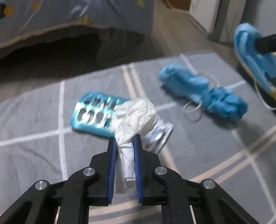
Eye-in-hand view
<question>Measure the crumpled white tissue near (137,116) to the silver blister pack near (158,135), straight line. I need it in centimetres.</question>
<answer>About 7.8 centimetres</answer>
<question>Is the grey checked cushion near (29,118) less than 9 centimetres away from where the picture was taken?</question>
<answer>No</answer>
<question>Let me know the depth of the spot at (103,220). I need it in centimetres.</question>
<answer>About 14.1 centimetres</answer>
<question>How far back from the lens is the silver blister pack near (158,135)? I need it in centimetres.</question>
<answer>About 20.1 centimetres</answer>
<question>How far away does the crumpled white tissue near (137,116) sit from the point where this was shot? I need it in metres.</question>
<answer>About 0.133 metres</answer>
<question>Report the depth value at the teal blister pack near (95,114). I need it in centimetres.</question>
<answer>About 21.3 centimetres</answer>
